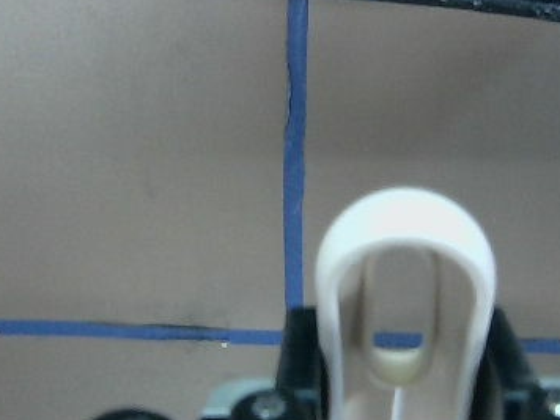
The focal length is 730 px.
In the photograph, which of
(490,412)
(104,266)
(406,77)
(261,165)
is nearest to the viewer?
(490,412)

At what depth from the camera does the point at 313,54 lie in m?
0.339

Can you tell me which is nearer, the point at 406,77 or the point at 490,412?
the point at 490,412

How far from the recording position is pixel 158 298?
39.4 centimetres

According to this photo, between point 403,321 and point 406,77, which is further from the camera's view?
point 403,321

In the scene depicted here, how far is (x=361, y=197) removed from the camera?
0.362 metres

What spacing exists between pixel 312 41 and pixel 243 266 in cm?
12.1

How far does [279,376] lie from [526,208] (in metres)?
0.257

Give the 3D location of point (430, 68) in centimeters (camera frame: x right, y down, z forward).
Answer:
(7.0, -6.6, 33.3)

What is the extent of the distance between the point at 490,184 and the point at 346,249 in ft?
0.781

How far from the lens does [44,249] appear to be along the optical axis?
1.293ft

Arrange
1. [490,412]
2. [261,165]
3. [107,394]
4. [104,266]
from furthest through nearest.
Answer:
[107,394] > [104,266] > [261,165] > [490,412]

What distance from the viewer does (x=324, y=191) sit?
36.1 cm

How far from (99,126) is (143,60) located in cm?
4.1

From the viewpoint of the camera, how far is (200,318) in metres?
0.397

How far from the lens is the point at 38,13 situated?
1.144 ft

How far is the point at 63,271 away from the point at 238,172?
11.2 centimetres

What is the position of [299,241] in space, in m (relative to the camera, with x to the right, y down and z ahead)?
(0.010, 0.016, 0.373)

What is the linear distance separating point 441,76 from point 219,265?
0.486 feet

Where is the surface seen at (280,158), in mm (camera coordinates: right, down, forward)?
(1, -26, 358)

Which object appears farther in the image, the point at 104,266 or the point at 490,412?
the point at 104,266

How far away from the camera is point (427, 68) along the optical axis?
0.333 meters

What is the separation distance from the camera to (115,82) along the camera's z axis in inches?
13.94
